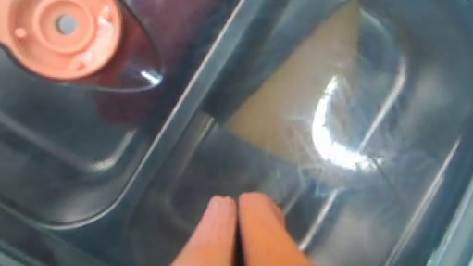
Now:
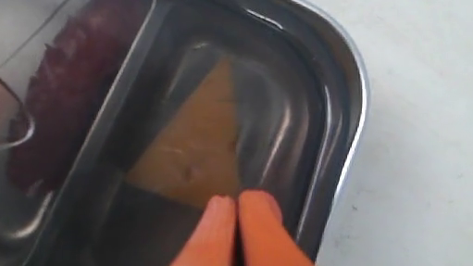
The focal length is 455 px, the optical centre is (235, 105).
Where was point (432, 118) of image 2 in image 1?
out of view
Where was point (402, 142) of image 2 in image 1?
out of view
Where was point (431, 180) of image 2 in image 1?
out of view
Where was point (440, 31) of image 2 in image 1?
out of view
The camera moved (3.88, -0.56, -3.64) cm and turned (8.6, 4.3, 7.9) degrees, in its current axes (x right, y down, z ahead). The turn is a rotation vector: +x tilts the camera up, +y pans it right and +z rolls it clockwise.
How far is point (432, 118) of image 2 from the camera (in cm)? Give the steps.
In image 1: out of view, so can't triangulate
Estimated depth ≈ 23.7 cm
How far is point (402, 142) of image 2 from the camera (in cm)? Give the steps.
In image 1: out of view, so can't triangulate
Estimated depth ≈ 23.3 cm
